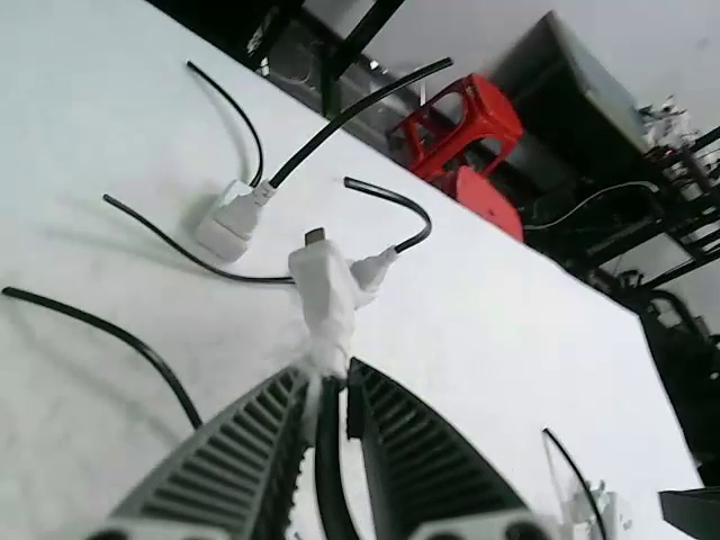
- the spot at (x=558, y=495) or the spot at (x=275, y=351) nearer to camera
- The spot at (x=275, y=351).
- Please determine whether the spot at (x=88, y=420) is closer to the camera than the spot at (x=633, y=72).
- Yes.
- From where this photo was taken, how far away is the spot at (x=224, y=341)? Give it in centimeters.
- 27.3 centimeters.
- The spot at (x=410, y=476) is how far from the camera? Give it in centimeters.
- 9.4 centimeters.
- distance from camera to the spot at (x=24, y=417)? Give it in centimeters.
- 20.7 centimeters.
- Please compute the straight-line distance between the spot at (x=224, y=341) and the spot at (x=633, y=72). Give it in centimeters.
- 217.6 centimeters.
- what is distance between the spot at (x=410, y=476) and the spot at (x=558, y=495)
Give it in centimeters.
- 37.3 centimeters.
